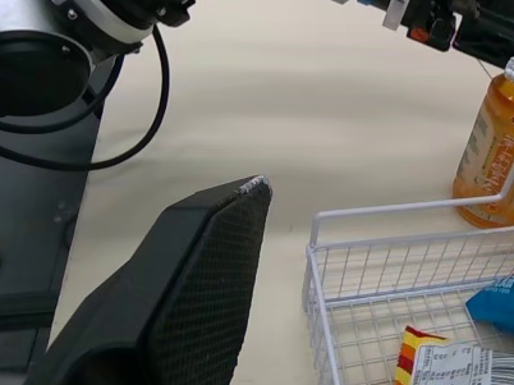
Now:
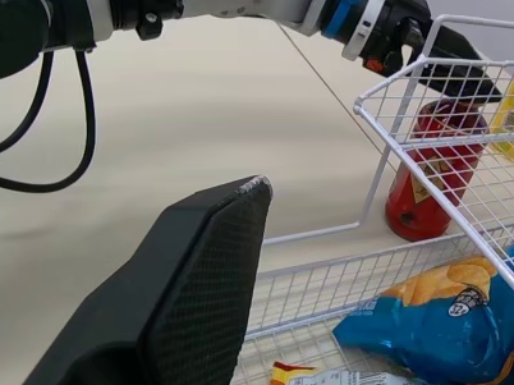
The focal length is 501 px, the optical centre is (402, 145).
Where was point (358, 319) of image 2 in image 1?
[493, 295]
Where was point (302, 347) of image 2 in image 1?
[434, 315]
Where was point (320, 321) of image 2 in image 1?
[453, 292]
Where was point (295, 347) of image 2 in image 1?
[428, 314]
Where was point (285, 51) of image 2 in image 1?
hidden
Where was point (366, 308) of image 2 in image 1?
[502, 285]
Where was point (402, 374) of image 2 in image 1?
out of view
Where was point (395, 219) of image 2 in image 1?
out of view
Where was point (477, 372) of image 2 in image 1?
out of view
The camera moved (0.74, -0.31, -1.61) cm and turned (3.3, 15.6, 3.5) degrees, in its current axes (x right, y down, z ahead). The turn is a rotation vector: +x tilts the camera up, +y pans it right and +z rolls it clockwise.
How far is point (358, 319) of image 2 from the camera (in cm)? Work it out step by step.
Same point in image 1: (493, 295)
Lens distortion: small
Corrected for the turn = (493, 295) rotated by (-3.3, -15.6, -3.5) degrees = (366, 323)
Parallax in x = 366 − 358 = 8 px, too small to triangulate
Estimated depth ≈ 31.8 cm
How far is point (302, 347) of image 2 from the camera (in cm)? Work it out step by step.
Same point in image 1: (434, 315)
Lens distortion: small
Corrected for the turn = (434, 315) rotated by (-3.3, -15.6, -3.5) degrees = (307, 353)
Parallax in y = 353 − 347 = 6 px, too small to triangulate
Estimated depth ≈ 32.2 cm
